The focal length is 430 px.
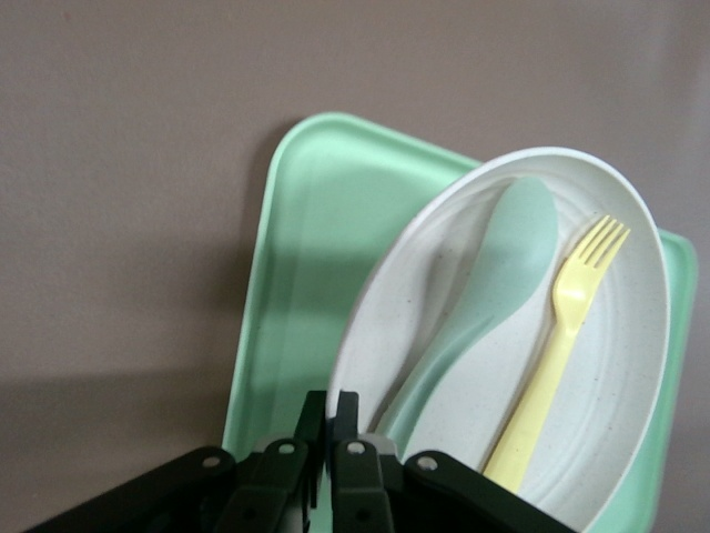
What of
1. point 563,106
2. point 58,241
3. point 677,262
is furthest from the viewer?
point 677,262

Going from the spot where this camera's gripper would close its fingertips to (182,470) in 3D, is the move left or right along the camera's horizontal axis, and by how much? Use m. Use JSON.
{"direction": "left", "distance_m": 0.035}

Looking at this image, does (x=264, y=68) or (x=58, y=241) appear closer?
(x=58, y=241)

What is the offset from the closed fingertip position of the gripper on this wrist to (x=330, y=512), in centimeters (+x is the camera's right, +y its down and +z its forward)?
(-0.1, 3.5, 0.8)

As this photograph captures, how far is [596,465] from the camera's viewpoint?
221 mm

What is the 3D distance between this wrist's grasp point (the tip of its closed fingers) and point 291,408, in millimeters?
45

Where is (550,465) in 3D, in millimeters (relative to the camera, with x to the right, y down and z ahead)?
(99, 101, 221)

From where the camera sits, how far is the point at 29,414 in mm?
163

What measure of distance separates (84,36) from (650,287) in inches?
10.80

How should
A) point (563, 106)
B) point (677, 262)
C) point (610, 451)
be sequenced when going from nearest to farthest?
point (610, 451) → point (563, 106) → point (677, 262)

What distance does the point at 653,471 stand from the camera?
0.372m

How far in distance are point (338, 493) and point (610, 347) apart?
0.625 ft

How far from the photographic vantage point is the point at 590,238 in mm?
204

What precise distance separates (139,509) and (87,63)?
15.8 centimetres

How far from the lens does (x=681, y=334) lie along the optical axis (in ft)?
1.193

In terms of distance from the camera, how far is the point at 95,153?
16.6 centimetres

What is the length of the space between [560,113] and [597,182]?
12.7 centimetres

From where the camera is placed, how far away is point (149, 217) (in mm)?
177

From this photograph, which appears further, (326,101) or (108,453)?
(326,101)

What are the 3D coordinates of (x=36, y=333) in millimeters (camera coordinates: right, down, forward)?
(-122, 24, 162)

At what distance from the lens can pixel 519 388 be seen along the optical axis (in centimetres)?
20.7

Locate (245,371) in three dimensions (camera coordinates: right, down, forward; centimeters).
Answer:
(-5.0, 4.4, 19.0)

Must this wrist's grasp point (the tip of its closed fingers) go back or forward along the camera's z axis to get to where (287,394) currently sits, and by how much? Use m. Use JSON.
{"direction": "forward", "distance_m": 0.038}

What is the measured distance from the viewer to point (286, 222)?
0.638 ft

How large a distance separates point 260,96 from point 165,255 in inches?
3.25

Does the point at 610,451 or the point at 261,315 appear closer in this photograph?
the point at 261,315

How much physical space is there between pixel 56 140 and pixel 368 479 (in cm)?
16.3
